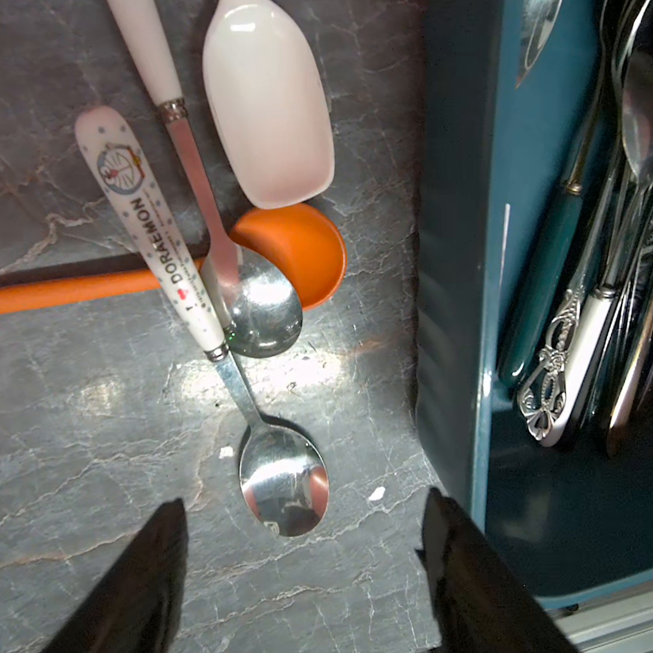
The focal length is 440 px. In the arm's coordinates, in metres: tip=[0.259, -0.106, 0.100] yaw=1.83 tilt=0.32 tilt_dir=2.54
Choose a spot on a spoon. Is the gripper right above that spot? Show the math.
Spoon: at (284, 481)
Where the gripper would land: (255, 353)
Offset right in the picture ≈ 0.009 m
Offset up in the picture ≈ -0.051 m
Picture right, in the arm's axes = (cos(yaw), sin(yaw)) = (cos(1.83), sin(1.83)) = (-0.256, 0.967)
Picture up, in the arm's axes = (-sin(yaw), cos(yaw)) = (-0.967, -0.256)
Move = offset right × picture right + offset up × picture up = 0.009 × (-0.256, 0.967) + (-0.051) × (-0.967, -0.256) = (0.047, 0.022) m
New position = tip + move = (0.259, -0.106) + (0.047, 0.022) = (0.306, -0.084) m
Distance to move = √(0.047² + 0.022²) = 0.052 m
Lined up (within 0.02 m)? 0.052 ≥ 0.02, so no
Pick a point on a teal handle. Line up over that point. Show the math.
Teal handle: at (538, 287)
Where the gripper would land: (255, 353)
Offset right in the picture ≈ 0.124 m
Offset up in the picture ≈ 0.019 m
Picture right, in the arm's axes = (cos(yaw), sin(yaw)) = (cos(1.83), sin(1.83)) = (-0.256, 0.967)
Picture up, in the arm's axes = (-sin(yaw), cos(yaw)) = (-0.967, -0.256)
Move = offset right × picture right + offset up × picture up = 0.124 × (-0.256, 0.967) + 0.019 × (-0.967, -0.256) = (-0.050, 0.115) m
New position = tip + move = (0.259, -0.106) + (-0.050, 0.115) = (0.209, 0.009) m
Distance to move = √((-0.050)² + 0.115²) = 0.125 m
Lined up before moving (within 0.02 m)? 0.125 ≥ 0.02, so no
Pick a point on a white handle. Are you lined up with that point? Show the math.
White handle: at (112, 153)
Where the gripper would land: (255, 353)
Offset right in the picture ≈ -0.042 m
Offset up in the picture ≈ 0.073 m
Picture right, in the arm's axes = (cos(yaw), sin(yaw)) = (cos(1.83), sin(1.83)) = (-0.256, 0.967)
Picture up, in the arm's axes = (-sin(yaw), cos(yaw)) = (-0.967, -0.256)
Move = offset right × picture right + offset up × picture up = -0.042 × (-0.256, 0.967) + 0.073 × (-0.967, -0.256) = (-0.060, -0.059) m
New position = tip + move = (0.259, -0.106) + (-0.060, -0.059) = (0.199, -0.165) m
Distance to move = √((-0.060)² + (-0.059)²) = 0.084 m
Lined up (within 0.02 m)? 0.084 ≥ 0.02, so no
